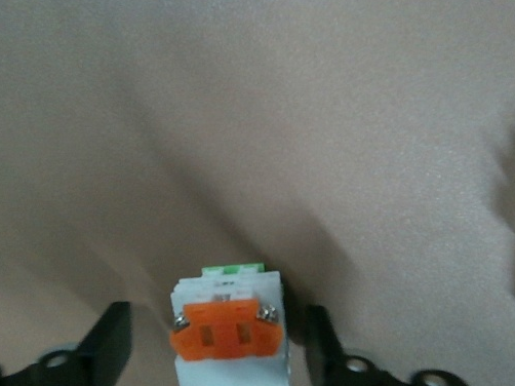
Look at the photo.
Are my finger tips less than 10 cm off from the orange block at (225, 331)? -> Yes
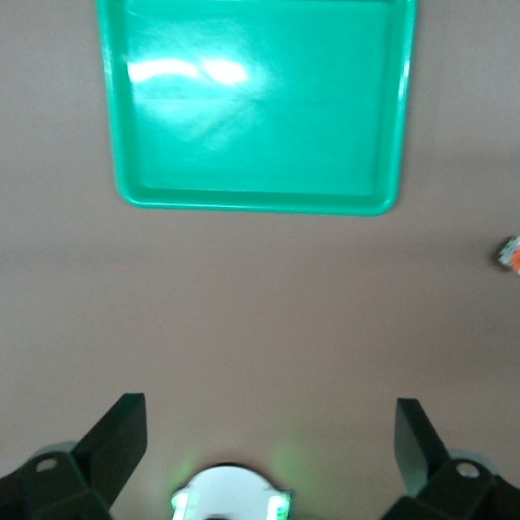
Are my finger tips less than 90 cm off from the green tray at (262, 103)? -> Yes
